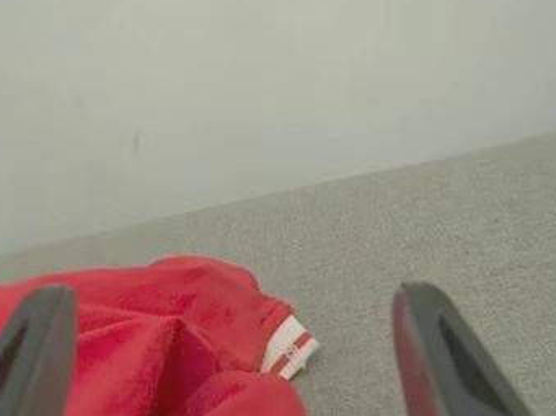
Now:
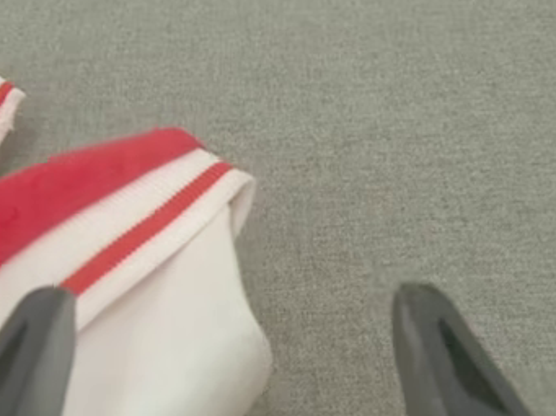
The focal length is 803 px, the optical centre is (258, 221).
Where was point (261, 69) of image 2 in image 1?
[413, 240]
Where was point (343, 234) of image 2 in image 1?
[507, 328]
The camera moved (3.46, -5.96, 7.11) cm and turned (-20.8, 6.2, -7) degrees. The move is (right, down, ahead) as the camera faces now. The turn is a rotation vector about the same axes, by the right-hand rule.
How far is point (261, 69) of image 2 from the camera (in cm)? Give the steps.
In image 1: (413, 240)
Lens distortion: small
With the camera's turn undone = (413, 240) rotated by (20.8, -6.2, 7) degrees = (345, -45)
Disparity in y = -45 − 69 = -114 px
Pixels from centre = -45 − 221 = -266 px
Depth = (focal length × move down − pixels from centre × move ahead) / disparity = (803 × (-5.96) − (-266) × 7.11) / (-114) = (-4785.88 − (-1891.26)) / (-114) = -2894.62 / (-114) = 25.4 cm
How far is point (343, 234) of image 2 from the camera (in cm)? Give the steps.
In image 1: (507, 328)
Lens distortion: small
With the camera's turn undone = (507, 328) rotated by (20.8, -6.2, 7) degrees = (419, 58)
Disparity in y = 58 − 234 = -176 px
Pixels from centre = 58 − 221 = -163 px
Depth = (focal length × move down − pixels from centre × move ahead) / disparity = (803 × (-5.96) − (-163) × 7.11) / (-176) = (-4785.88 − (-1158.93)) / (-176) = -3626.95 / (-176) = 20.6 cm
